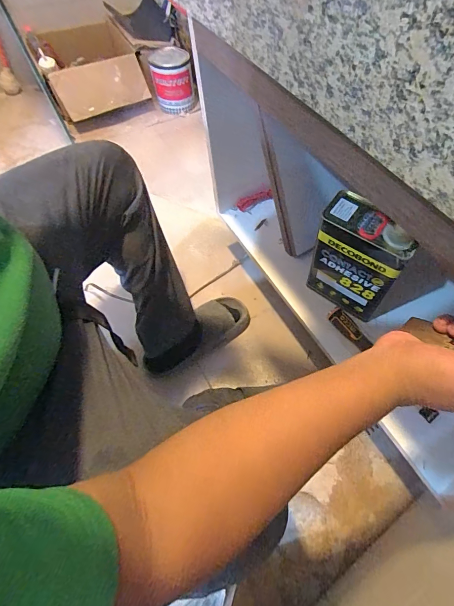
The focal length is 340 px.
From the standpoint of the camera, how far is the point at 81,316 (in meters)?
0.454

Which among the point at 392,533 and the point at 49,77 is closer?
the point at 392,533

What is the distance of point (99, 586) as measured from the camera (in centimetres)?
22.5

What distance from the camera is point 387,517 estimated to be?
0.698 metres

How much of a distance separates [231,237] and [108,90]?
2.612 ft

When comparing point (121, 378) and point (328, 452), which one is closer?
point (328, 452)

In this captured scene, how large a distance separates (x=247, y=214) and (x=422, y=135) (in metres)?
0.677

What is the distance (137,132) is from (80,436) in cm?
132.0

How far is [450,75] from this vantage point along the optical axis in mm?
182

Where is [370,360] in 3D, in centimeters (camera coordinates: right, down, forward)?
(13.2, 5.0, 30.2)

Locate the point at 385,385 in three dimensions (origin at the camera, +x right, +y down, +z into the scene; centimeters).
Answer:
(13.4, 6.7, 27.9)

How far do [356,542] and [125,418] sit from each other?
57.7 cm

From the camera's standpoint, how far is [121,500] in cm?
26.5

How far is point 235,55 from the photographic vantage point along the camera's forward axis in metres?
0.450

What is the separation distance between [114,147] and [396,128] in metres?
0.561

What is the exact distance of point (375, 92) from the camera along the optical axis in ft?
0.781

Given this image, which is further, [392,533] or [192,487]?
[392,533]

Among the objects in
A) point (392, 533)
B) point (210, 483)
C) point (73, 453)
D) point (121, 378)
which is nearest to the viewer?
point (210, 483)

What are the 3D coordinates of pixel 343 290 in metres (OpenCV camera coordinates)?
(0.242, -0.031, 0.671)

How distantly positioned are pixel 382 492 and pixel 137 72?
5.245ft

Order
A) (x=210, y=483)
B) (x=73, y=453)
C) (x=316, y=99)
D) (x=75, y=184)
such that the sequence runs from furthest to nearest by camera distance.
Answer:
(x=75, y=184)
(x=73, y=453)
(x=316, y=99)
(x=210, y=483)

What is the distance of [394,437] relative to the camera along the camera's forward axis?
61.5 centimetres

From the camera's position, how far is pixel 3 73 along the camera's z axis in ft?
4.703
